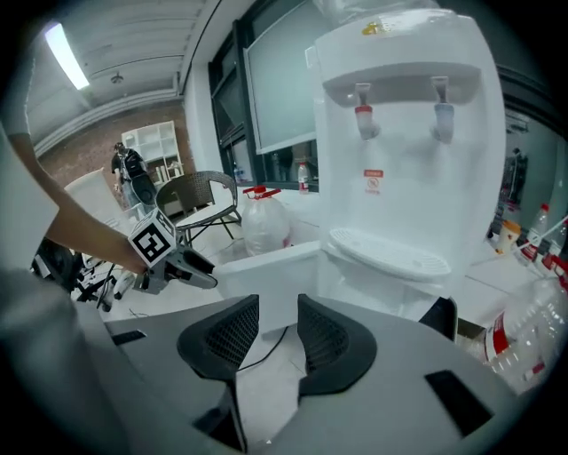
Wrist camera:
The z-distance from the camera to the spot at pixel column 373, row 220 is 22.5 cm.
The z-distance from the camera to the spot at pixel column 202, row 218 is 66.5 cm.
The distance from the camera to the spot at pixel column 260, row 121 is 110.4 cm.
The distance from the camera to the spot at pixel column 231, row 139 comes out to 146.3 cm.
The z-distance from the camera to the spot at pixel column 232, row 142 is 153.8 cm.
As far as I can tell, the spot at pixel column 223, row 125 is 157.3 cm from the camera.
